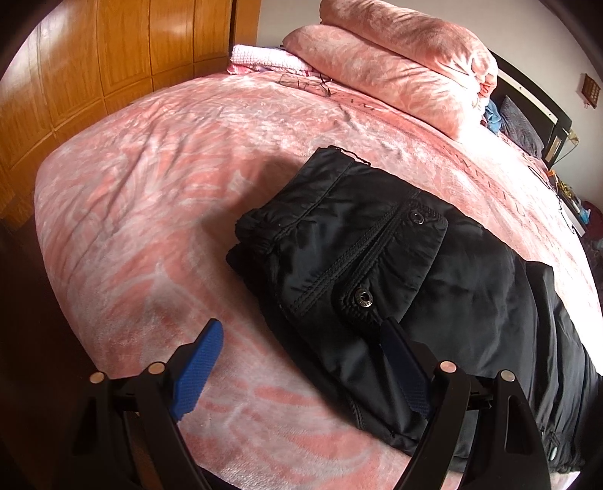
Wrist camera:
The depth of point column 465, row 363 is 4 inches.
The depth of point column 150, row 216 is 7 inches.
The depth of point column 285, row 239 is 5 inches.
The depth of point column 123, row 334 is 5 inches.
